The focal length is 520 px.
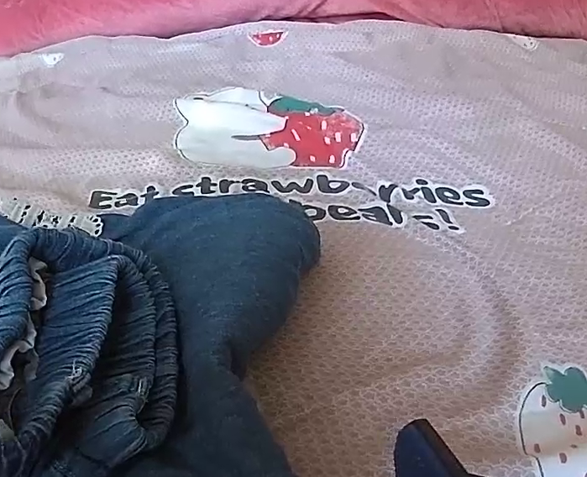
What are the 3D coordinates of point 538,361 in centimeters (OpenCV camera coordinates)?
(10.7, 4.9, 19.9)

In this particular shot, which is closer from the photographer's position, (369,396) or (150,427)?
(150,427)

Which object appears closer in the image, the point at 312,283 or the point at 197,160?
the point at 312,283

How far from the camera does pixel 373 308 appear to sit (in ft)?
0.770

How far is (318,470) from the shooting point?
0.549 feet

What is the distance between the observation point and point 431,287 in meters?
0.243

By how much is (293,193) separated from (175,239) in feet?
0.379

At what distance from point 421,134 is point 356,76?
0.392 ft

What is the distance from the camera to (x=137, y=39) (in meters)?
0.626

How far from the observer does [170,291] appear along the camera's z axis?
192 mm

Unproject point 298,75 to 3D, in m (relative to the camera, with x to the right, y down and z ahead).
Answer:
(0.008, -0.151, 0.463)

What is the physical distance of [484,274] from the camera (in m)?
0.248

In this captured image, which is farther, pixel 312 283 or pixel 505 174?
pixel 505 174

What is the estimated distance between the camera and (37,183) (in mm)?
362

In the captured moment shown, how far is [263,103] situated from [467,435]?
31.6 centimetres

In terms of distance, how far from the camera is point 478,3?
0.607m

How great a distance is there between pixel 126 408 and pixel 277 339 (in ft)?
0.284

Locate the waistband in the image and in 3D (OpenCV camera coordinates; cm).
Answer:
(77, 311), at (-7.5, 2.5, 16.7)
